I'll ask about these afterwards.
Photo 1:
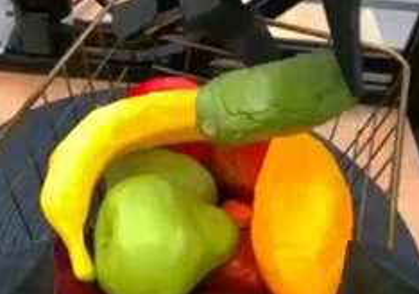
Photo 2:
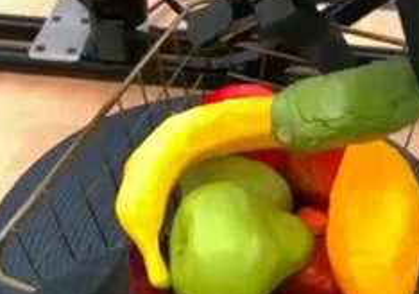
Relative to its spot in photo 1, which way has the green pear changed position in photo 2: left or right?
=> Right
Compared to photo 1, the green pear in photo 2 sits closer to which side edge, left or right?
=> Right
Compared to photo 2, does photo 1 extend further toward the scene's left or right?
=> Right
